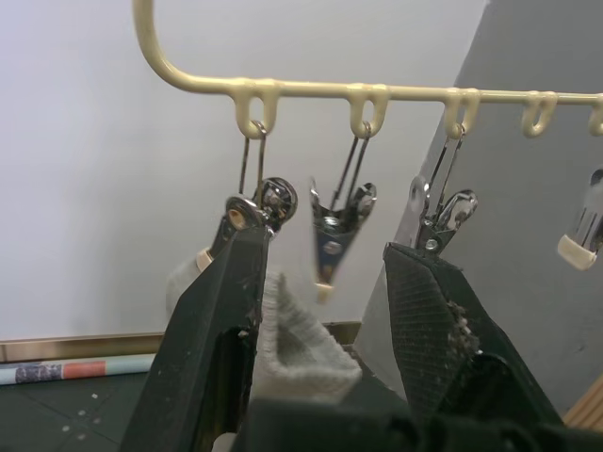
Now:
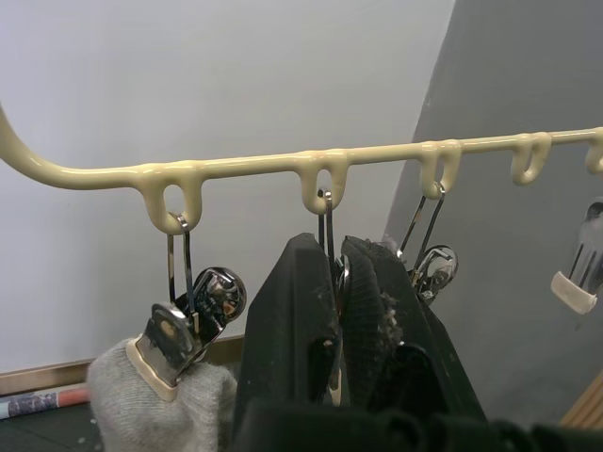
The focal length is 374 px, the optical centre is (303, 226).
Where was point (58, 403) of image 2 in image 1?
[63, 375]
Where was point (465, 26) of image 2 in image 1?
[491, 41]
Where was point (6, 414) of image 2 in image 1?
[13, 380]
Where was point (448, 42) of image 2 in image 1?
[472, 56]
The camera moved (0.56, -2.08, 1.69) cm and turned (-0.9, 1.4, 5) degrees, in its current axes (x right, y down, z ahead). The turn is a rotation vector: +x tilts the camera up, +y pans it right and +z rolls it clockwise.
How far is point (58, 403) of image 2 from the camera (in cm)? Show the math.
Match in image 1: (63, 375)
Lens distortion: small
With the camera's turn undone = (63, 375) rotated by (0.9, -1.4, -5) degrees = (65, 391)
Shift in y = 391 - 403 = -12 px
Pixels from centre = 391 - 226 = 165 px
Depth = (focal length × move down - pixels from centre × move ahead) / shift = (374 × (-2.08) - 165 × 1.69) / (-12) = (-777.92 - 278.85) / (-12) = -1056.77 / (-12) = 88.1 cm
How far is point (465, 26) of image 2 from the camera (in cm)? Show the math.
Match in image 1: (491, 41)
Lens distortion: small
With the camera's turn undone = (491, 41) rotated by (0.9, -1.4, -5) degrees = (464, 21)
Shift in y = 21 - 26 = -5 px, too small to triangulate
Depth by eye ≈ 80.5 cm
